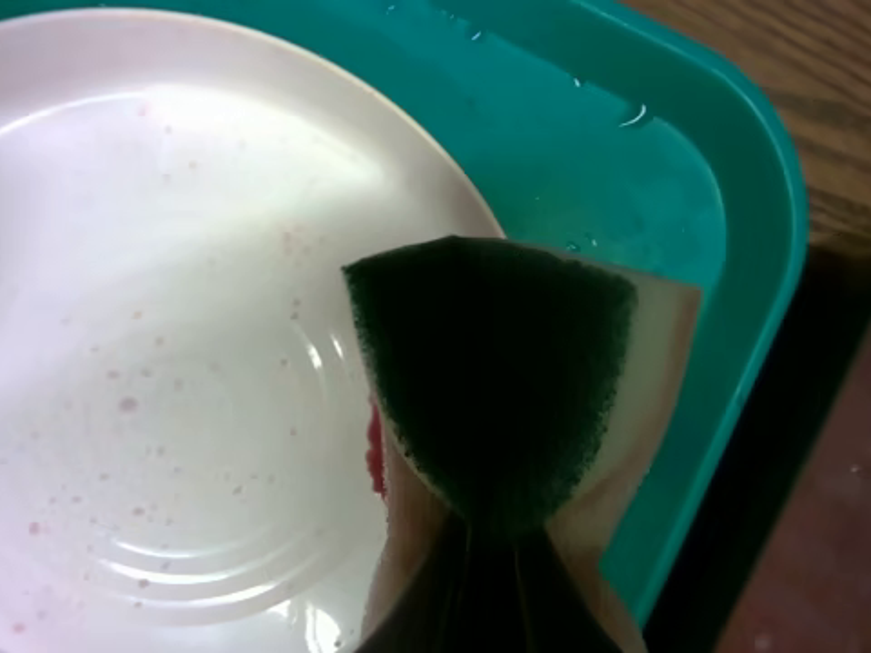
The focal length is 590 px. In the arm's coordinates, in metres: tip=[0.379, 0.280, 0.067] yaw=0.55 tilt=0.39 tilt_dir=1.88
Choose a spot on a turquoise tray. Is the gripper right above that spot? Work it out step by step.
Turquoise tray: pixel (612, 135)
Where the gripper would land: (466, 440)
Gap right in the picture: about 0.039 m
Gap up in the picture: about 0.083 m
Picture right, in the arm's axes = (cos(yaw), sin(yaw)) = (cos(0.55), sin(0.55)) = (0.853, 0.523)
Picture up, in the arm's axes = (-sin(yaw), cos(yaw)) = (-0.523, 0.853)
Move = gap right * picture right + gap up * picture up = 0.039 * (0.853, 0.523) + 0.083 * (-0.523, 0.853) = (-0.010, 0.091) m
New position = tip + move = (0.379, 0.280) + (-0.010, 0.091) = (0.369, 0.371) m
Length of the move = sqrt((-0.010)^2 + 0.091^2) = 0.092 m
Lined up (within 0.02 m)? 0.092 >= 0.02, so no
